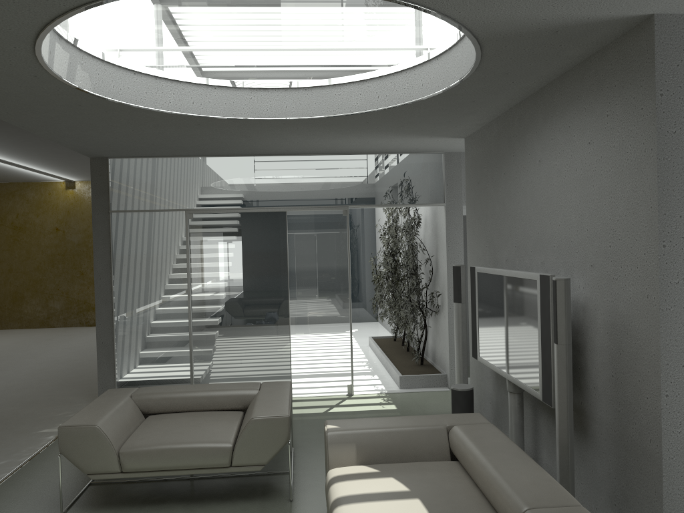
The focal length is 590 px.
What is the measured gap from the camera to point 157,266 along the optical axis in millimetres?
6496

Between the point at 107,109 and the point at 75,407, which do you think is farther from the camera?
the point at 75,407

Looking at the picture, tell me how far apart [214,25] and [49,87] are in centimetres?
113

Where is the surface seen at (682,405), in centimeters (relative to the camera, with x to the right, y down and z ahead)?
(159, 70, 277)

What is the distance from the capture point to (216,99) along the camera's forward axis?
4588 mm

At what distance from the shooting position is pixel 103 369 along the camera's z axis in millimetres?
6470

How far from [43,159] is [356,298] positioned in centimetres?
658

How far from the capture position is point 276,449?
386cm

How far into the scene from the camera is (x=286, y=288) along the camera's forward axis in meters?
6.56

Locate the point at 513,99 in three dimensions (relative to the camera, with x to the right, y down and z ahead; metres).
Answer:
(1.25, -1.14, 4.31)

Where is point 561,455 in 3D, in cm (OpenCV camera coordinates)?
(114, 103, 309)

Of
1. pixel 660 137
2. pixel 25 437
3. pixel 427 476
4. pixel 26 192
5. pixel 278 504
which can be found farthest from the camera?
pixel 26 192

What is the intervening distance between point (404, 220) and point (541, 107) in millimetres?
5341

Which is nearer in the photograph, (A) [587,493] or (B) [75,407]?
(A) [587,493]

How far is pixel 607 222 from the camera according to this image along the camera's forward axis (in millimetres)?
3202

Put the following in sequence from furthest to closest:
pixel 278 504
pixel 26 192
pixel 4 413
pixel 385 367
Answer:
pixel 26 192 → pixel 385 367 → pixel 4 413 → pixel 278 504

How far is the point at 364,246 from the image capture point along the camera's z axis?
12809mm

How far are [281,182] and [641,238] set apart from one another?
14.2 ft

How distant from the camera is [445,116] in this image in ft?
15.8

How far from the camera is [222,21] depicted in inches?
133

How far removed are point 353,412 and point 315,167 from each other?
2673mm

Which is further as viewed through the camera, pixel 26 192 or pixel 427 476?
pixel 26 192

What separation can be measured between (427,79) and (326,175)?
2624 mm
